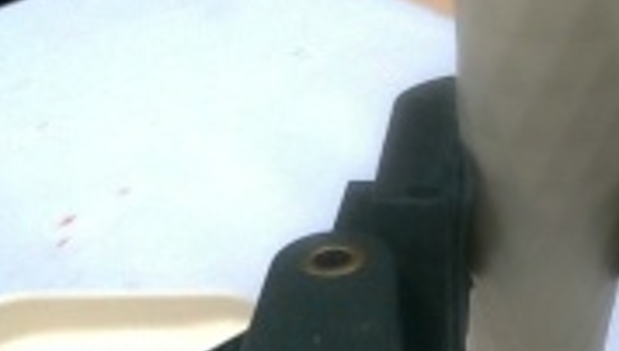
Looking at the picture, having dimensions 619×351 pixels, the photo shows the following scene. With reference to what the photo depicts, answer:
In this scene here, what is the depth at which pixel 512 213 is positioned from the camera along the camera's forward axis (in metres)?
0.086

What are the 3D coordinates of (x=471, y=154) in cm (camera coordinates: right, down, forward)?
(1.9, -0.2, 8.6)

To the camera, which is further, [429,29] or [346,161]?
[429,29]

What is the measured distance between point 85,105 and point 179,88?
43mm

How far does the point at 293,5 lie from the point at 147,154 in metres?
0.145

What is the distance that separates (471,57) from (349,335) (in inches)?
1.26

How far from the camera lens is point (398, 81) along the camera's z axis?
0.383m

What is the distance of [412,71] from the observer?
38.9 cm

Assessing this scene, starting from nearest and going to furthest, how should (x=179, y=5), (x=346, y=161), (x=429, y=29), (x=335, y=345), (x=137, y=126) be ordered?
(x=335, y=345) < (x=346, y=161) < (x=137, y=126) < (x=429, y=29) < (x=179, y=5)

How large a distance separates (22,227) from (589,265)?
0.277 meters

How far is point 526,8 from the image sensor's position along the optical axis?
68 mm

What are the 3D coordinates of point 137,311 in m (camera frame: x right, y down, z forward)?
(-0.055, 0.045, 0.276)

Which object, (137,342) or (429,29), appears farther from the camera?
(429,29)

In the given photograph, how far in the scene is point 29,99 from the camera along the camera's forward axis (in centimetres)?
39.8

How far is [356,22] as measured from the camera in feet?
1.422

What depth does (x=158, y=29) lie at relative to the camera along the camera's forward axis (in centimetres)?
44.2

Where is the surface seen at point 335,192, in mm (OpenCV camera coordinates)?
(12, 7, 324)

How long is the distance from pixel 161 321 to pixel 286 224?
0.203ft

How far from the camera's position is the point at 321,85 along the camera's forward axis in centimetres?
38.7

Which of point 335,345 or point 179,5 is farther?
point 179,5

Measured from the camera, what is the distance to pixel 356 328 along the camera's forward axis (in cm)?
6.4

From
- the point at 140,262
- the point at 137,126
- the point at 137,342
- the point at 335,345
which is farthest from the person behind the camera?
the point at 137,126
